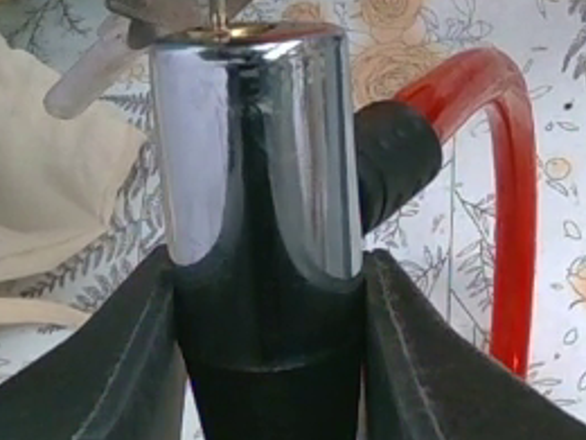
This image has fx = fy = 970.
the camera and the point at (41, 179) less than 90 cm apart? True or false? true
Which has the larger depth value, the point at (273, 41) or the point at (50, 197)? point at (50, 197)
When you look at this photo, can you tell me which of the two, the point at (508, 337) or the point at (30, 177), is positioned farther away from the camera that took it? point at (30, 177)
what is distance of the point at (566, 391) to the camera
Give it in cm. 31.9
How much distance separates the camera from the point at (57, 287) (cm)? 38.9
what's the real distance the point at (508, 337) to the point at (273, 41)
Give it in cm. 19.8
